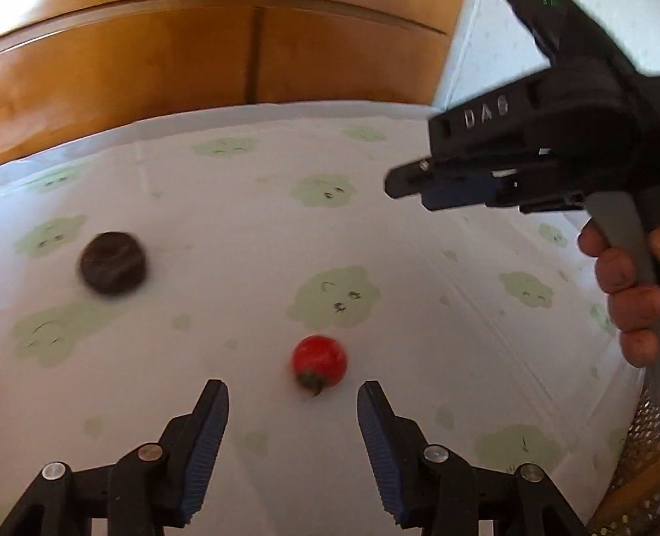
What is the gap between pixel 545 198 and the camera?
0.526 feet

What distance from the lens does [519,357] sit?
212 mm

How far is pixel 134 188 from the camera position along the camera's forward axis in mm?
249

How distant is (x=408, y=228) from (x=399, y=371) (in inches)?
5.49

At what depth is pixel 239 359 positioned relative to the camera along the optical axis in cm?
16.8

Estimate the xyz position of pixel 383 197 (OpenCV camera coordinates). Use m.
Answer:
(0.052, -0.067, 0.312)

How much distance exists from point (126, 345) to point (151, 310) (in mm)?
27

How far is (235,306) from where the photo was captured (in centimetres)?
19.2

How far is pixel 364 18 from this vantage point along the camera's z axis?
1.353 ft

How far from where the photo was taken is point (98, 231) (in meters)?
0.209

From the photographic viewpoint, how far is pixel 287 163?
31.8 centimetres

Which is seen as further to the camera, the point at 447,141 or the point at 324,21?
the point at 324,21

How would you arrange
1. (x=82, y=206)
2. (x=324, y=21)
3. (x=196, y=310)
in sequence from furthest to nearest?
(x=324, y=21), (x=82, y=206), (x=196, y=310)

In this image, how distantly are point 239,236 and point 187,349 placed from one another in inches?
3.79

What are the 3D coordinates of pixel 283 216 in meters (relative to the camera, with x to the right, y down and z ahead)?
(-0.036, -0.040, 0.259)

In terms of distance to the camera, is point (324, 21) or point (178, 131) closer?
point (178, 131)

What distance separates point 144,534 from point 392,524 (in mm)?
125

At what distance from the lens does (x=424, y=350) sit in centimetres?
19.9

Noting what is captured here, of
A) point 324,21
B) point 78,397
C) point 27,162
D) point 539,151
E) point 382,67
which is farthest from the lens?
point 382,67

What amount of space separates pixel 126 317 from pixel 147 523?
0.152 meters

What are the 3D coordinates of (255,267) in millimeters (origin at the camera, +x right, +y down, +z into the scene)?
(-49, -1, 217)

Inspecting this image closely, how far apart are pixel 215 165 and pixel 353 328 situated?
7.98 inches

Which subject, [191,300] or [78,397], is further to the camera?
[191,300]
